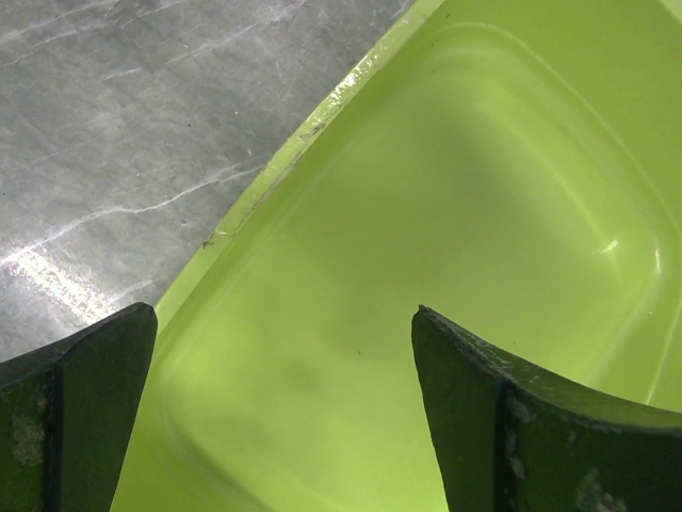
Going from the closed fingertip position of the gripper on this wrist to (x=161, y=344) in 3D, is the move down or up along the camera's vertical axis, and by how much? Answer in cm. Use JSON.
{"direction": "down", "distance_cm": 3.1}

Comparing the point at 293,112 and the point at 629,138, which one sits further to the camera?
the point at 629,138

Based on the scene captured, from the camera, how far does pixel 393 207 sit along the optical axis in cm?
27.8

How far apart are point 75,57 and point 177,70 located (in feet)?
0.169

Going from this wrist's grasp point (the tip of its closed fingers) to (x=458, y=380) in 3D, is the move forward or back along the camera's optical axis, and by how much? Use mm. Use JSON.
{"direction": "back", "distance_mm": 41}

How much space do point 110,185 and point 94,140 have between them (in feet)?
0.080

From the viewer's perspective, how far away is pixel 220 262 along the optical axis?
253 millimetres

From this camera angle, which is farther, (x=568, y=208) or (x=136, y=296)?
(x=568, y=208)

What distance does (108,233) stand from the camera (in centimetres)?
23.8

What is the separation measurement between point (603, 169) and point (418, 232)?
0.428 feet

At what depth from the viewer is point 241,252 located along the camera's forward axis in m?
0.257

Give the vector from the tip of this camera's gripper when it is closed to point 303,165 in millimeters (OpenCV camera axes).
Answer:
(-2, -69, 111)

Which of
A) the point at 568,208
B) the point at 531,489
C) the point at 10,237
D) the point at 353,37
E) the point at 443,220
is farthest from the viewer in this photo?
the point at 568,208

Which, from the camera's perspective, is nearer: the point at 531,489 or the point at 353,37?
the point at 531,489

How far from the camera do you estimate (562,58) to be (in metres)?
0.270

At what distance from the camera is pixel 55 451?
85mm

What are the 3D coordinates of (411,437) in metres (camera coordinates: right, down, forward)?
(0.045, 0.117, 0.301)

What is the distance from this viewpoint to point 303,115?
0.258m

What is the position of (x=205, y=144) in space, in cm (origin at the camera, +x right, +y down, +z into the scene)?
(-7.5, -6.1, 24.6)

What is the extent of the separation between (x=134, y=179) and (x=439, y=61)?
0.186 m

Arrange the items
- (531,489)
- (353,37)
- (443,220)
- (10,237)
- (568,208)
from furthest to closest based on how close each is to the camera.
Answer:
1. (568,208)
2. (443,220)
3. (353,37)
4. (10,237)
5. (531,489)

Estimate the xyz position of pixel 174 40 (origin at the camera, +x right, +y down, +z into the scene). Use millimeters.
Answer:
(-88, -114, 236)

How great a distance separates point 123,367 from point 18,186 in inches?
6.52

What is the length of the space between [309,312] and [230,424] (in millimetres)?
82

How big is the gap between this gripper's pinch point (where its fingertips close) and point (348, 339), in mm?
139

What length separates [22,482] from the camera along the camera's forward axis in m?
0.075

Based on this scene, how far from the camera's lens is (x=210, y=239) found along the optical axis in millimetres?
173
